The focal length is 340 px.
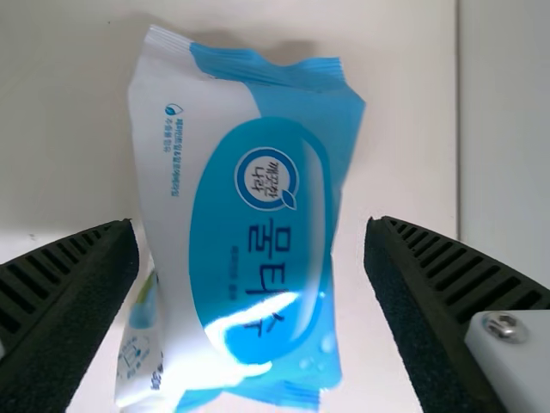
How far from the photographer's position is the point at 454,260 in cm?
8.8

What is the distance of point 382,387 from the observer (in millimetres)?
202

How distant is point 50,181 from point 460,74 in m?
0.213

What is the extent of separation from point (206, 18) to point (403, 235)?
0.120 metres

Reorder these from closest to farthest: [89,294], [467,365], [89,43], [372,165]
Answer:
1. [467,365]
2. [89,294]
3. [89,43]
4. [372,165]

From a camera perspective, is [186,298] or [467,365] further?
[186,298]

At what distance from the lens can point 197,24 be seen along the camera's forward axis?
143mm

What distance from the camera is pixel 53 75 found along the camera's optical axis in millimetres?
129

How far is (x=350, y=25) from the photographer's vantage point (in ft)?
0.543

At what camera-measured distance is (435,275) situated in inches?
3.23

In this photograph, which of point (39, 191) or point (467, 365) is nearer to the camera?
point (467, 365)

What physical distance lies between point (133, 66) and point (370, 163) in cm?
12.2

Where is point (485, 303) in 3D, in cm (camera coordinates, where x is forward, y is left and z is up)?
(7.3, -4.6, -2.1)

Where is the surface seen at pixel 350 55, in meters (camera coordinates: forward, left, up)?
(0.168, -0.037, 0.075)

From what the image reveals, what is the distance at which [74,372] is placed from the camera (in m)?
0.078

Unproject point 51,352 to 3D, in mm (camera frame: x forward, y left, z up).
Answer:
(68, 46, -30)

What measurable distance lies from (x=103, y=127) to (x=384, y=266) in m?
0.120

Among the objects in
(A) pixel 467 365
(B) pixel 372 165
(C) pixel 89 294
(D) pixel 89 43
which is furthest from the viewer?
(B) pixel 372 165

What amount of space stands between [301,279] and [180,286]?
38 millimetres

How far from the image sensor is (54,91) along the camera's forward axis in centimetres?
13.0

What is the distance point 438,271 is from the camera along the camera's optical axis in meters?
0.086

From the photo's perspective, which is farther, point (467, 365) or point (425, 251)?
point (425, 251)

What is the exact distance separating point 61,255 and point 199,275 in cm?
3.8
